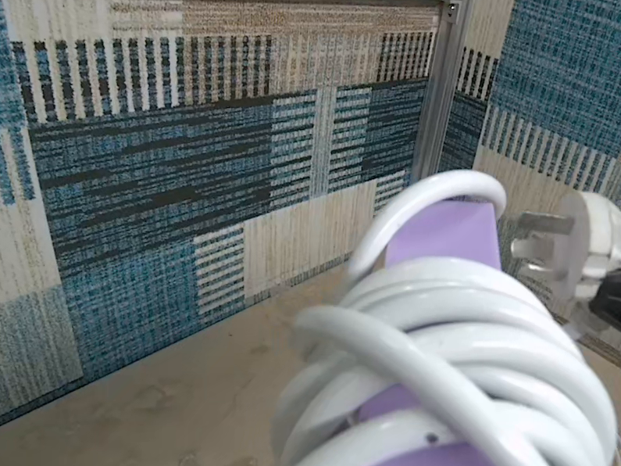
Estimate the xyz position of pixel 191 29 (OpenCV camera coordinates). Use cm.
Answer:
(-10.0, -17.2, 55.3)

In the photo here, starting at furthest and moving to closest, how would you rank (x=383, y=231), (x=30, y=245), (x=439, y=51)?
(x=439, y=51)
(x=30, y=245)
(x=383, y=231)

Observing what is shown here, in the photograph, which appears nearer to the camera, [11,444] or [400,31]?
[11,444]

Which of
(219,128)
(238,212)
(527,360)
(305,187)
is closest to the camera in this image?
(527,360)

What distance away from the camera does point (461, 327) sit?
0.294 ft

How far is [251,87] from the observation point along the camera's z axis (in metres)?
0.626

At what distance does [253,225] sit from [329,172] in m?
0.134

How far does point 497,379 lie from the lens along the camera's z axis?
0.276 feet

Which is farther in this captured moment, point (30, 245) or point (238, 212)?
point (238, 212)

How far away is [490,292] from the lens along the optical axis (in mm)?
96

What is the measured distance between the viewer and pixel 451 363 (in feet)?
0.284

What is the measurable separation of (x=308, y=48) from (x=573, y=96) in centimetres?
35.3

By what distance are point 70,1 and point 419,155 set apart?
546mm

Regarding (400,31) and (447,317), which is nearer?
(447,317)

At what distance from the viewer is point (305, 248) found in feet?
2.590

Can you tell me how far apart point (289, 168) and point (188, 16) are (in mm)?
211

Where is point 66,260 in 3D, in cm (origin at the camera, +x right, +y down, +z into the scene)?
(-21.5, 2.9, 55.2)

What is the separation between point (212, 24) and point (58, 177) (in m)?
0.193

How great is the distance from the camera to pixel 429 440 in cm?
8.0

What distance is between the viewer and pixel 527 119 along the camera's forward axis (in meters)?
0.742

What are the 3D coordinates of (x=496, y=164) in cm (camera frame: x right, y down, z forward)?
(29.2, -10.2, 80.0)

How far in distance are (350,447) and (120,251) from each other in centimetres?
54.1

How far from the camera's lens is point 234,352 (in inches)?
25.40
